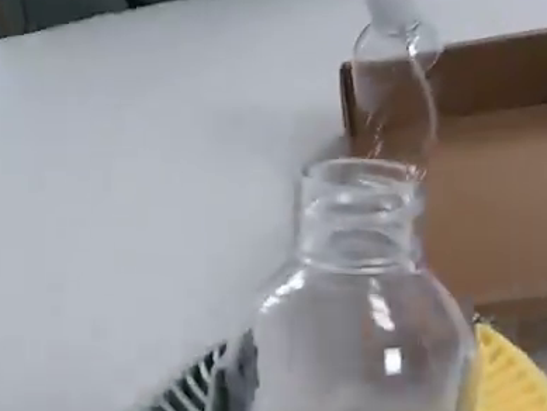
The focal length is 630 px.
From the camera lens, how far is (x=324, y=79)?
42.6 cm

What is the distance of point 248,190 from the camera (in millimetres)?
382

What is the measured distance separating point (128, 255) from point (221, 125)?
10.6 cm

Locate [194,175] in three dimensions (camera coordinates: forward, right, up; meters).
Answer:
(0.397, -0.048, 0.019)

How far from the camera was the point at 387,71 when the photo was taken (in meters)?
0.306

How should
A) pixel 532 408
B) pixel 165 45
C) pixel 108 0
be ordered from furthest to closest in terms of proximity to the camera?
pixel 108 0, pixel 165 45, pixel 532 408

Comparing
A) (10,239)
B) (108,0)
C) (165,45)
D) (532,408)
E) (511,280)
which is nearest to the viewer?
(532,408)

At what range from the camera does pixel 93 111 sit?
44.9 centimetres

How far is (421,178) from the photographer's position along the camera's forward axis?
0.364 m

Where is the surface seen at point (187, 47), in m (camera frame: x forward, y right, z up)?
(0.472, -0.062, 0.115)

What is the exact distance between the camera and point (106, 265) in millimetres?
368

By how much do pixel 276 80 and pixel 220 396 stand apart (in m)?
0.329

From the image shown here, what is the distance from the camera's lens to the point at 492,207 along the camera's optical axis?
342mm

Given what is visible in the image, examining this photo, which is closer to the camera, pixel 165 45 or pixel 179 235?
pixel 179 235

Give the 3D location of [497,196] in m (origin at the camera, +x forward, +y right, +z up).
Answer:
(0.346, 0.125, 0.005)

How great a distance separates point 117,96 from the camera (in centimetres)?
45.4

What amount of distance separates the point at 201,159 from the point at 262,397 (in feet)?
0.935

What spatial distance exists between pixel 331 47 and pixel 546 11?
0.148 m

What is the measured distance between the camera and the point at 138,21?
500 millimetres

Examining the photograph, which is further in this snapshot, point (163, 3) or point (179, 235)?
point (163, 3)

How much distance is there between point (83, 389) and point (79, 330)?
3.5 centimetres

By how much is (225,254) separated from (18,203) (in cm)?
14.4
